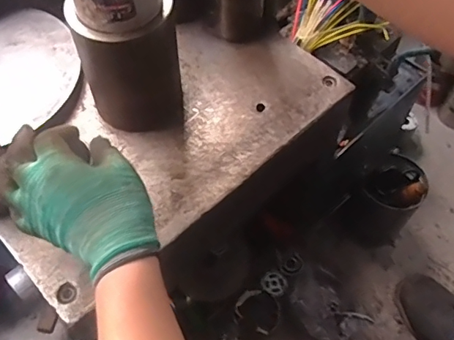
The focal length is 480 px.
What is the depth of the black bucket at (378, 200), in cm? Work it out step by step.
Edge pixels: (412, 161), (354, 240)
Physical size ≈ 19.4 cm
Size in the image = sqrt((412 - 354)^2 + (240 - 161)^2) = 98 px
Depth = focal length * physical size / size in the image = 480 * 19.4 / 98 = 95.0 cm
